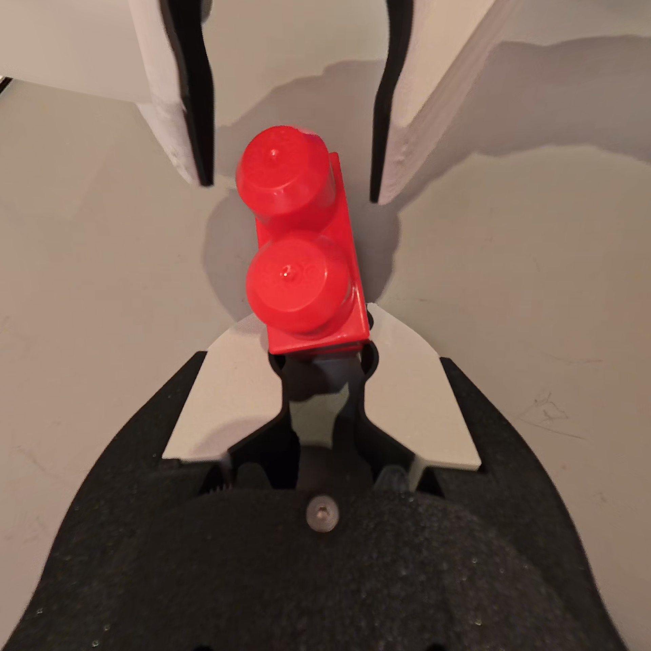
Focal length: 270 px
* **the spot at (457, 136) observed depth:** 17.0 centimetres.
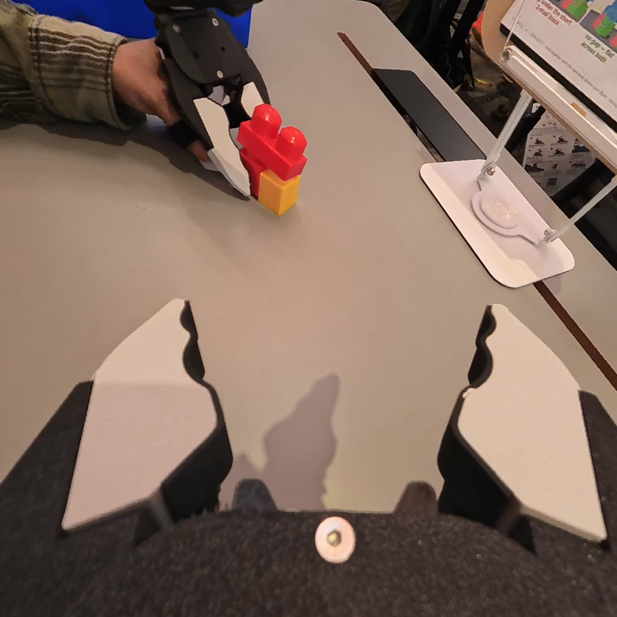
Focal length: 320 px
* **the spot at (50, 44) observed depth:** 30.6 centimetres.
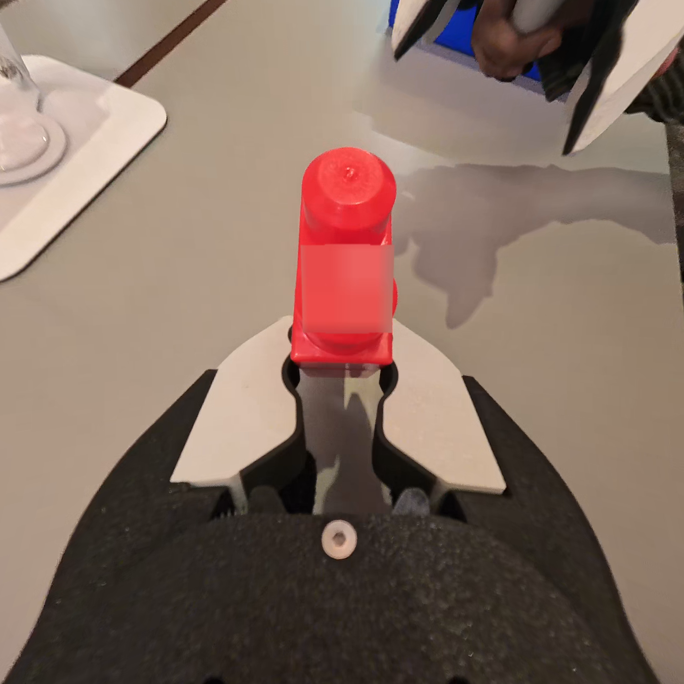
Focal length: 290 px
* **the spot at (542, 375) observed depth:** 23.1 centimetres.
